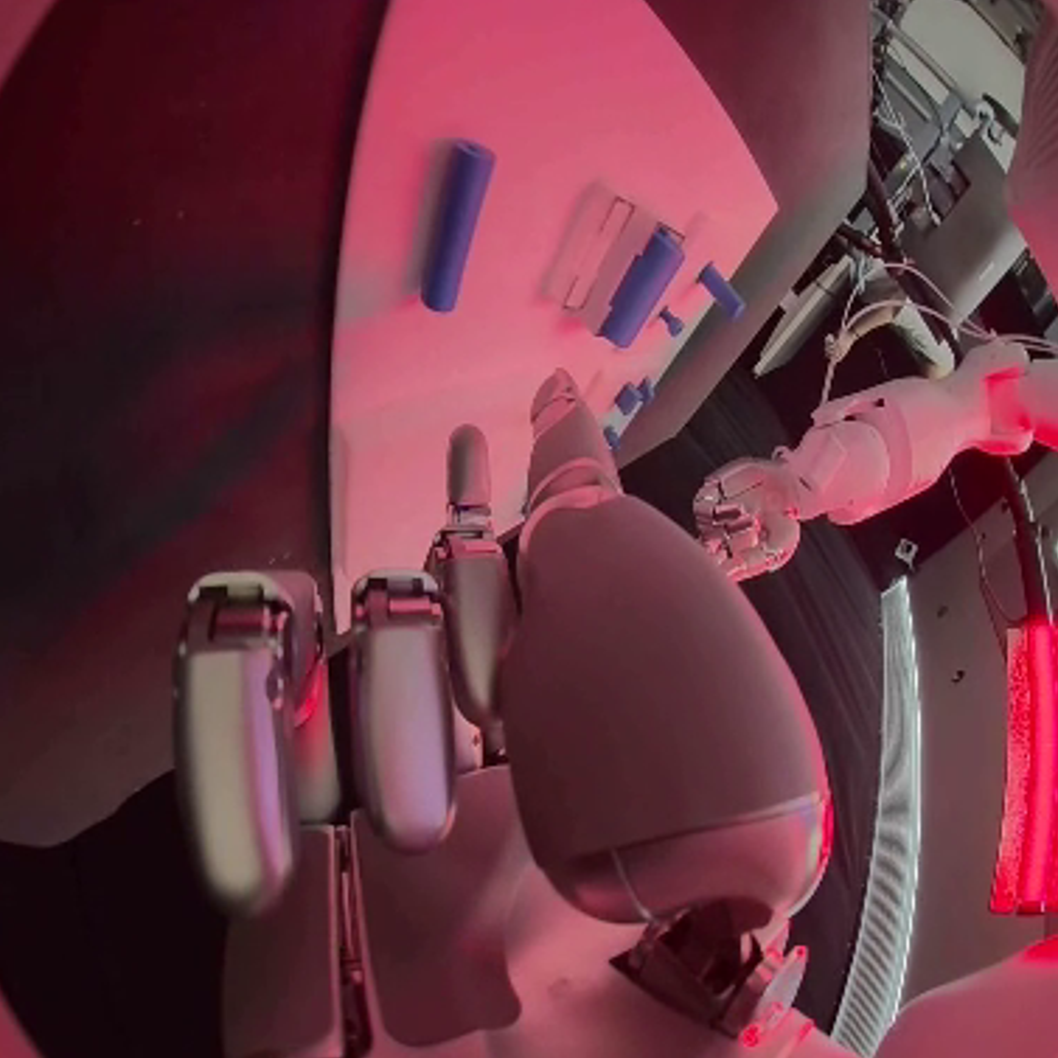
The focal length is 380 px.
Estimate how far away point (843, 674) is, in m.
1.456
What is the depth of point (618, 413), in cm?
38.9
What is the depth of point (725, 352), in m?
0.597
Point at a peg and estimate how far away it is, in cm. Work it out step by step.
Location: (456, 225)
Edge pixels: (436, 309), (474, 142)
Span in pixels = sqrt((474 - 436)^2 + (309 - 142)^2) = 171 px
Actual span: about 4.9 cm
Distance from the camera = focal length * actual span / span in pixels = 380 * 4.9 / 171 = 10.9 cm
